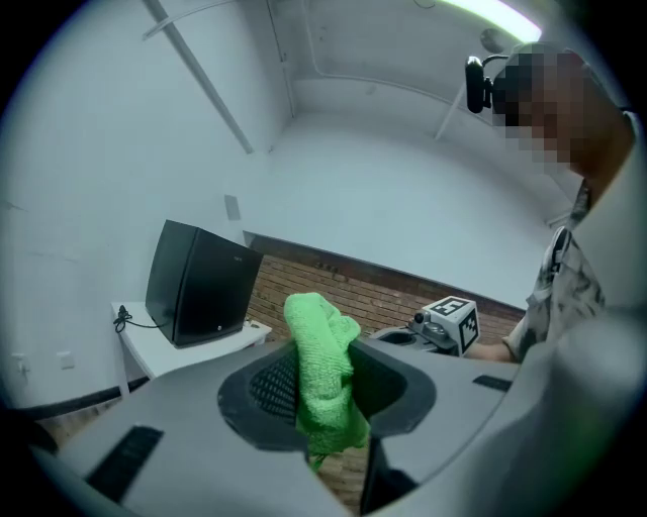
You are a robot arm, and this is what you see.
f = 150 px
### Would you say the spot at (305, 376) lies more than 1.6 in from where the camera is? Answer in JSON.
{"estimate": true}

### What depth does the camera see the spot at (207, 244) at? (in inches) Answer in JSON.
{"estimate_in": 19.0}

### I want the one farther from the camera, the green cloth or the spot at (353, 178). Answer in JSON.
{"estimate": "spot at (353, 178)"}

